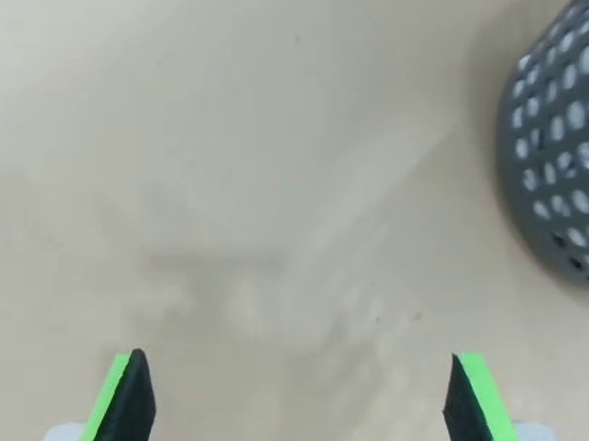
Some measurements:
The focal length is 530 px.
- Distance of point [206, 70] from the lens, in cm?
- 31.0 cm
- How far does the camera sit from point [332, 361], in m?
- 0.302 m
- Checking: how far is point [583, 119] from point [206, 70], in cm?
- 21.7 cm
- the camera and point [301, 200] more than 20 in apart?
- No
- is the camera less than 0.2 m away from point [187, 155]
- No
